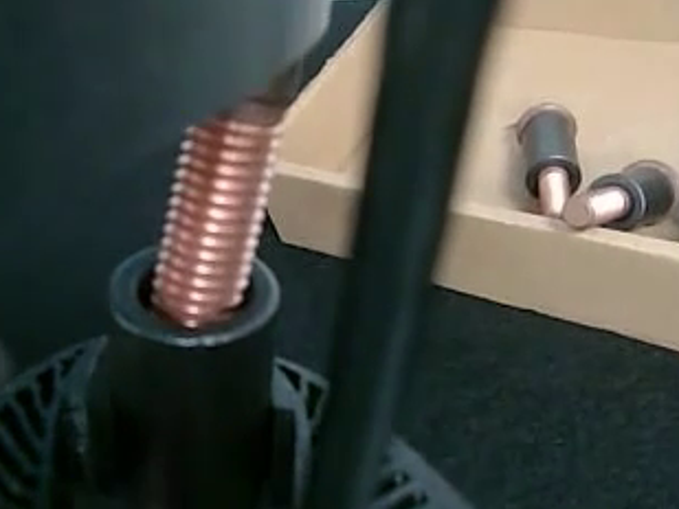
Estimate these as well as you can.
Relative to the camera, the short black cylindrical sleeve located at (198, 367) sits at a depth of 10.6 cm.
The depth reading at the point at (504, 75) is 42.6 cm.
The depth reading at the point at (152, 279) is 11.3 cm.
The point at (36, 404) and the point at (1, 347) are 25.7 cm apart.
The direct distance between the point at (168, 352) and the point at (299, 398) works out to 2.1 cm.
